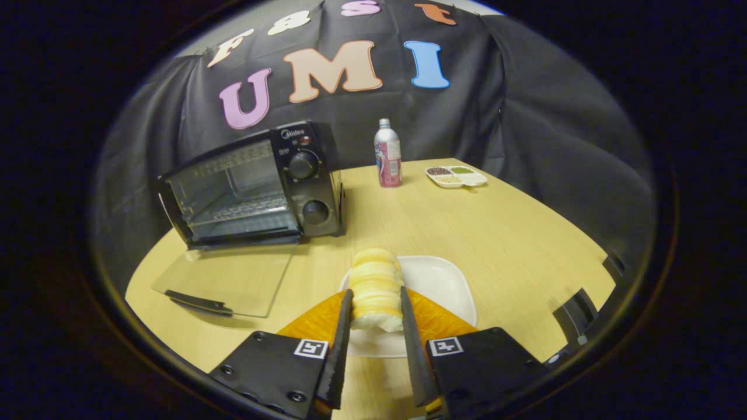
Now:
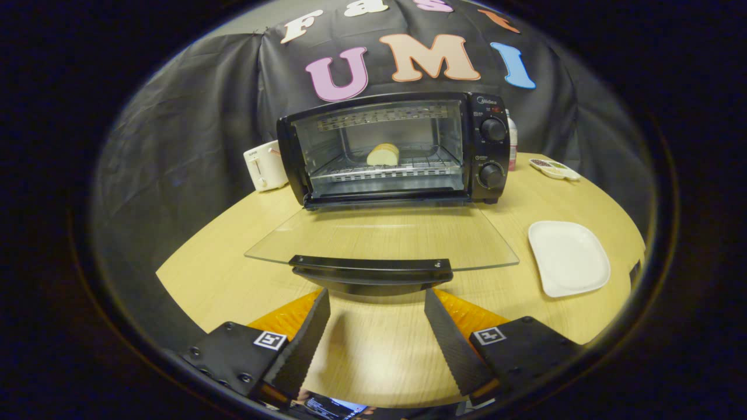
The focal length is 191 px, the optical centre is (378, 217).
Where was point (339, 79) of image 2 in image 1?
[246, 105]
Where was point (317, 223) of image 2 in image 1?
[198, 261]
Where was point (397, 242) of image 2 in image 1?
[237, 282]
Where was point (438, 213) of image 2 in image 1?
[277, 252]
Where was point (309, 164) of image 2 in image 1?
[185, 212]
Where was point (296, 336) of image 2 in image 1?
on the gripper
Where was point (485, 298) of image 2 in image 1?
hidden
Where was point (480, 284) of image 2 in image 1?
[279, 325]
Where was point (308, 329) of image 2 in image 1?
on the gripper
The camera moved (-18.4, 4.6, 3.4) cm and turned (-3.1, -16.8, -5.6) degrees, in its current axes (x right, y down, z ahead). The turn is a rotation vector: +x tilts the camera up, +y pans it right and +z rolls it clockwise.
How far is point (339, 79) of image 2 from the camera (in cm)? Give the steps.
In image 1: (246, 105)
Lens distortion: too large to triangulate
Estimated depth ~ 60.7 cm
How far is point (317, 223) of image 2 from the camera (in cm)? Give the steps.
In image 1: (198, 261)
Lens distortion: too large to triangulate
Estimated depth ~ 32.9 cm
